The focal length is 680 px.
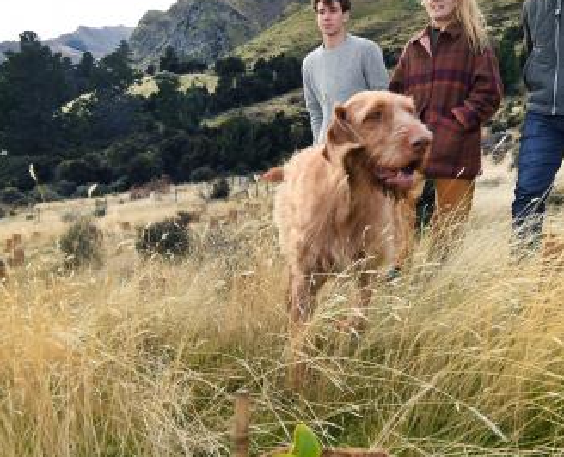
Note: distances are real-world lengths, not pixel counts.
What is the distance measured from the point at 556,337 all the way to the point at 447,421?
509 mm

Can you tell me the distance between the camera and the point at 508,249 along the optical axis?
3682 mm

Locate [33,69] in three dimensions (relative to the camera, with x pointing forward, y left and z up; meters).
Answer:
(48.71, 18.07, 11.56)

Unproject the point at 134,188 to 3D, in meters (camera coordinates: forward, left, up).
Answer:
(30.73, 6.71, 1.84)

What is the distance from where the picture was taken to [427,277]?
3.66 meters

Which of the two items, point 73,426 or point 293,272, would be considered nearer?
point 73,426

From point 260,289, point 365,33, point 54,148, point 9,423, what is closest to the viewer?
point 9,423

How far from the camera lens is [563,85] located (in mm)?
4111

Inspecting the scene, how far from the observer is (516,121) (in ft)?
87.1

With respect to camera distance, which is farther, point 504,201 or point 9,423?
point 504,201

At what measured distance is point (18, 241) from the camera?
33.0ft

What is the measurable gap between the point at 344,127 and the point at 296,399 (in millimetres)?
1159

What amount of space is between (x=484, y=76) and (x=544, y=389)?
2.23 meters

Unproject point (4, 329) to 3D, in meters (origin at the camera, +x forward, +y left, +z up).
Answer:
(2.94, 1.21, -0.44)

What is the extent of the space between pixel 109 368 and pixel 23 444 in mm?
464

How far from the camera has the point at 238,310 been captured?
3665mm

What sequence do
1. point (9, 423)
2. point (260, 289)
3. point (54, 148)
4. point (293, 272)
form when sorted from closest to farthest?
point (9, 423)
point (293, 272)
point (260, 289)
point (54, 148)

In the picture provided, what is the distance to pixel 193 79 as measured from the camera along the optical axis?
2304 inches

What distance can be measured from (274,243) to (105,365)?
215 centimetres

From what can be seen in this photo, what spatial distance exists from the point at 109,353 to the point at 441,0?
9.36 feet

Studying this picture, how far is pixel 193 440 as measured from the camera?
2.39m

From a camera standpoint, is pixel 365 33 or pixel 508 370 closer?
pixel 508 370

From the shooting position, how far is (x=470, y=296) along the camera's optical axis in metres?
3.14
